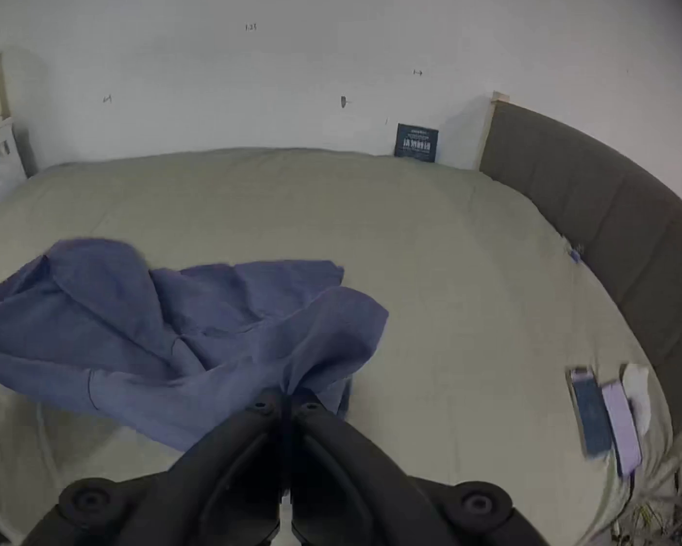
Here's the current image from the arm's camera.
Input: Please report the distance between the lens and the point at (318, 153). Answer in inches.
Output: ~34.7 in
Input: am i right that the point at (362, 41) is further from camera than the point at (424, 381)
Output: Yes
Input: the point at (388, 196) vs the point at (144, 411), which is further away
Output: The point at (388, 196)
